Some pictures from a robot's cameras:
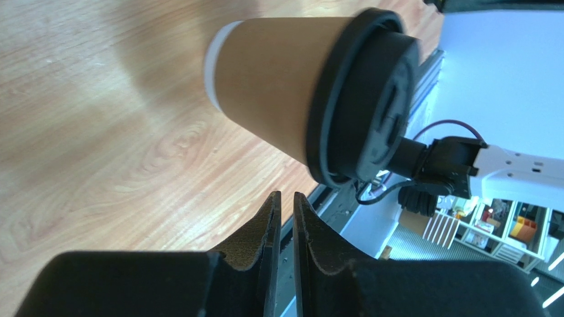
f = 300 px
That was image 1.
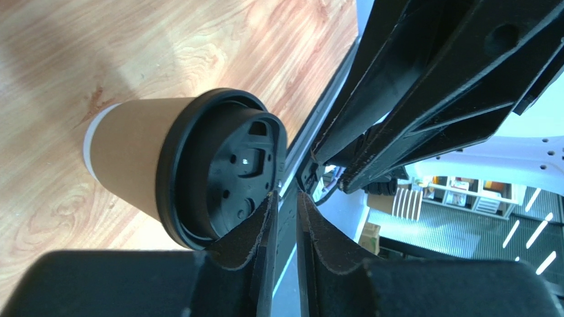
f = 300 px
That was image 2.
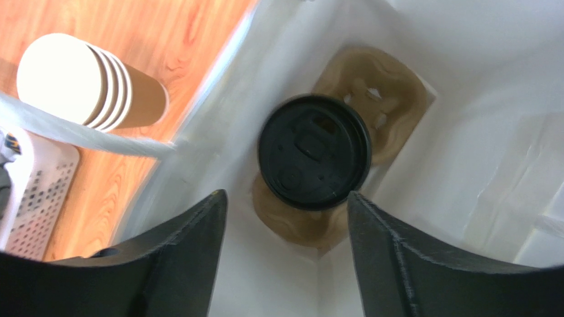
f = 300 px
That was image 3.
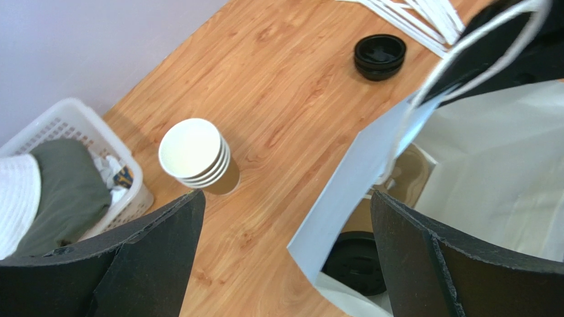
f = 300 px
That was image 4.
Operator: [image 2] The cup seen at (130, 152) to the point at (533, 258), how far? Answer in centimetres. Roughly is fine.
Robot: 472 centimetres
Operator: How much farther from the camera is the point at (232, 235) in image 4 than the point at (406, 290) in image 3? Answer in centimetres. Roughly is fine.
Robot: 40 centimetres
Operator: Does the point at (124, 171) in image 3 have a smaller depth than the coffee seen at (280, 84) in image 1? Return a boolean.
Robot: false
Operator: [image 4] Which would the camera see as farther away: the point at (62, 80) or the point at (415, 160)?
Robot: the point at (62, 80)
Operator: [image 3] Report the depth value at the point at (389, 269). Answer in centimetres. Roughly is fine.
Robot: 9 centimetres
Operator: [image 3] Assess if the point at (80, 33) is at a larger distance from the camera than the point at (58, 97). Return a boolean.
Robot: true
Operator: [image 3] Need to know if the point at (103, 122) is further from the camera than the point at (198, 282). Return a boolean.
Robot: true
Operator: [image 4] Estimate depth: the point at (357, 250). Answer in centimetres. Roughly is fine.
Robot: 31 centimetres
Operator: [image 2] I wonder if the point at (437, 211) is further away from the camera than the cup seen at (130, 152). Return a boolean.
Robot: true
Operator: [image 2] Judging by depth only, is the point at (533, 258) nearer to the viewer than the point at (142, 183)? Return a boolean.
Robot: false
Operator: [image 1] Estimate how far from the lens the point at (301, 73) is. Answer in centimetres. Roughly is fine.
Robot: 13 centimetres
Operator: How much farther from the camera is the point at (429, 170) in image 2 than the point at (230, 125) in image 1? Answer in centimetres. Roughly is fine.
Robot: 20 centimetres
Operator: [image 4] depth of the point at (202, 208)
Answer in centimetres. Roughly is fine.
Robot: 15 centimetres
